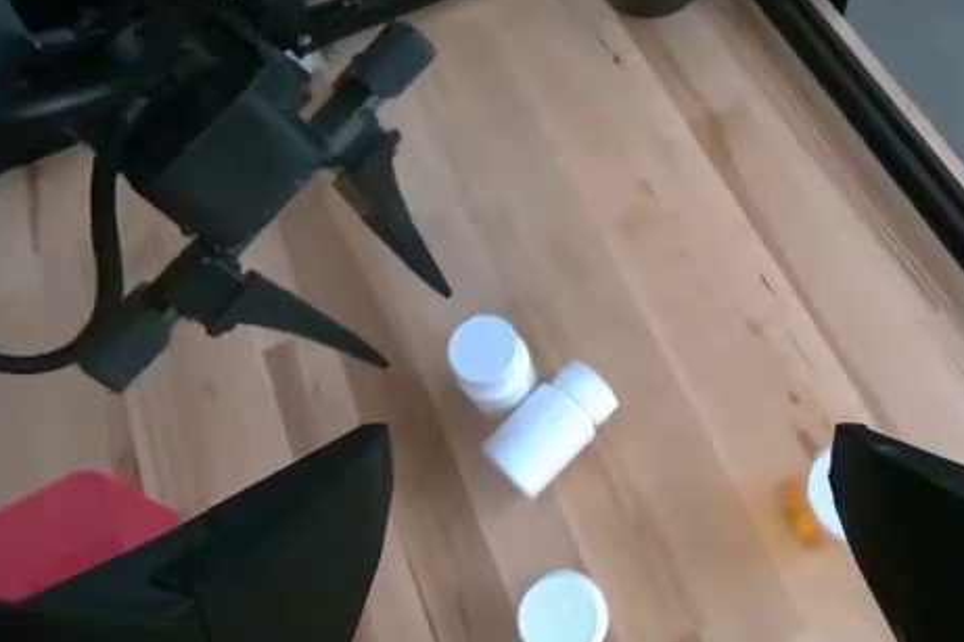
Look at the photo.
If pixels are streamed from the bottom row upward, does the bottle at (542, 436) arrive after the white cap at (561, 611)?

yes

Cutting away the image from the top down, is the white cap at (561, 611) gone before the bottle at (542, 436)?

no

